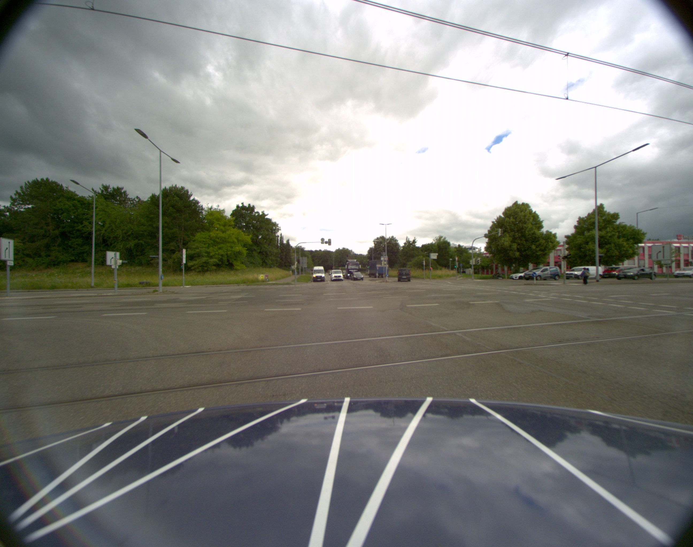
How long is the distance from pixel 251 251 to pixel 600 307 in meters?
56.5

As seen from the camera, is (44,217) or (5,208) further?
(5,208)

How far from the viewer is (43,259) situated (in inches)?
1434

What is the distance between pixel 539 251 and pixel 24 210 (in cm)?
7625

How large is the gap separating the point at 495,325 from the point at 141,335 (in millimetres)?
11459

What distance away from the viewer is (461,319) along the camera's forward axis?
10.2 meters

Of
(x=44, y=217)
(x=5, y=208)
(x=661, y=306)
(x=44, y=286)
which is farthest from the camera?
(x=5, y=208)

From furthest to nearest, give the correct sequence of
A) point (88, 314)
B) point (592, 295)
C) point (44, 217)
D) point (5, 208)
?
point (5, 208) > point (44, 217) > point (592, 295) > point (88, 314)

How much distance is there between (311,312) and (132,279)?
33.7 m

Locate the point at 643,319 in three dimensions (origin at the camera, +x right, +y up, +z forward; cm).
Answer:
(1147, -168, 945)

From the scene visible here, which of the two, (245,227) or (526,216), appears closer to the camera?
(526,216)

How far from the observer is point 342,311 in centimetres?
1035

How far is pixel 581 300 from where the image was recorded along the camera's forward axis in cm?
1591

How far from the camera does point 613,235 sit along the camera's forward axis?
3973 cm

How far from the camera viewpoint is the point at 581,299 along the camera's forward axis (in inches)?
644

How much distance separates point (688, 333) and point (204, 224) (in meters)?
56.9

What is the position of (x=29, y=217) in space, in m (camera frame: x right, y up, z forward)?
(-44.41, 8.19, 33.90)

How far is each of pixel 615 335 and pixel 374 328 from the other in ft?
23.6

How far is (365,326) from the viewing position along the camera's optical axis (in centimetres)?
925

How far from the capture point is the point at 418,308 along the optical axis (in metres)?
13.4

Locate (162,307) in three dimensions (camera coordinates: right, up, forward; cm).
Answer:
(-949, -162, 1249)

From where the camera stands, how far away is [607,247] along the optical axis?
39546 mm

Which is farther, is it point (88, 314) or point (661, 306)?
point (661, 306)
